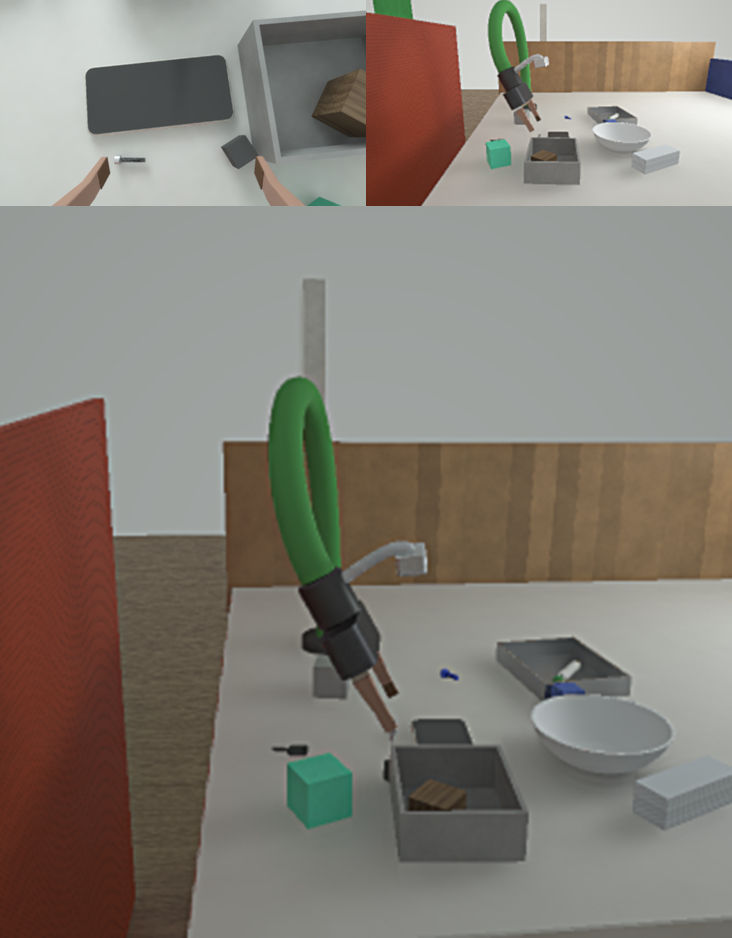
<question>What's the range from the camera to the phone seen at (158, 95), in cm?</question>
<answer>22.3 cm</answer>
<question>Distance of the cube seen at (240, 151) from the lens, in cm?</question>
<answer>20.2 cm</answer>
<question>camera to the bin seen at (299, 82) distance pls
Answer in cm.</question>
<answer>23.3 cm</answer>
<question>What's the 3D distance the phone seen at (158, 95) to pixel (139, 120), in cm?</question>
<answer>3.1 cm</answer>
